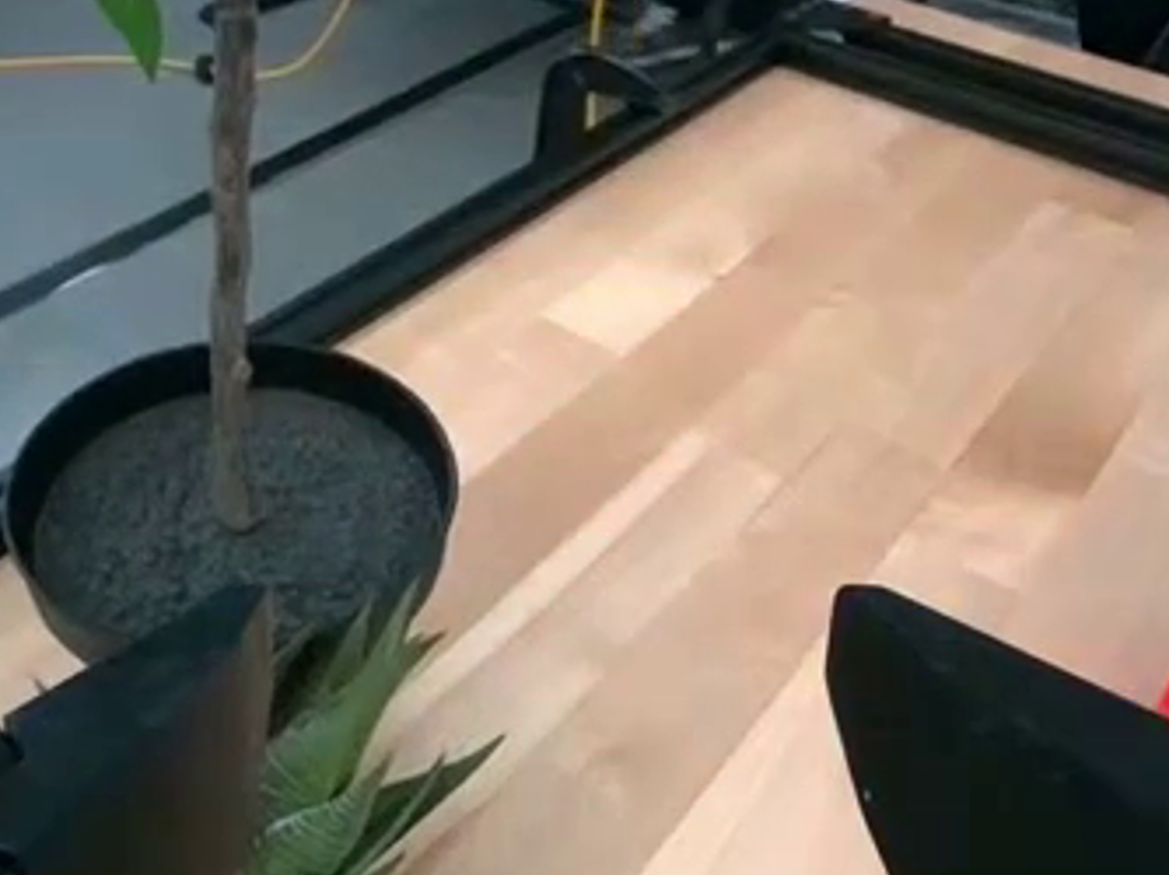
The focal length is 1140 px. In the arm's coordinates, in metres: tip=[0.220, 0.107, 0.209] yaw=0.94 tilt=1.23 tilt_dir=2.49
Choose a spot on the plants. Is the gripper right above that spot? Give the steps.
Plants: pixel (327, 834)
Going straight down, the gripper lands: below the picture
Gap right in the picture ≈ -0.020 m
Gap up in the picture ≈ 0.055 m
Picture right, in the arm's axes = (cos(yaw), sin(yaw)) = (cos(0.94), sin(0.94)) = (0.590, 0.808)
Picture up, in the arm's axes = (-sin(yaw), cos(yaw)) = (-0.808, 0.590)
Move = gap right × picture right + gap up × picture up = -0.020 × (0.590, 0.808) + 0.055 × (-0.808, 0.590) = (-0.056, 0.016) m
Goal = tip + move = (0.220, 0.107) + (-0.056, 0.016) = (0.164, 0.123) m
Length of the move = √((-0.056)² + 0.016²) = 0.058 m
Lined up (within 0.02 m)? 0.058 ≥ 0.02, so no
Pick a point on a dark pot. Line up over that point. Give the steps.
Dark pot: pixel (236, 505)
Going straight down, the gripper lands: below the picture
Gap right in the picture ≈ -0.051 m
Gap up in the picture ≈ 0.153 m
Picture right, in the arm's axes = (cos(yaw), sin(yaw)) = (cos(0.94), sin(0.94)) = (0.590, 0.808)
Picture up, in the arm's axes = (-sin(yaw), cos(yaw)) = (-0.808, 0.590)
Move = gap right × picture right + gap up × picture up = -0.051 × (0.590, 0.808) + 0.153 × (-0.808, 0.590) = (-0.154, 0.049) m
Goal = tip + move = (0.220, 0.107) + (-0.154, 0.049) = (0.066, 0.156) m
Length of the move = √((-0.154)² + 0.049²) = 0.162 m
Lined up to begin with (within 0.02 m)? 0.162 ≥ 0.02, so no
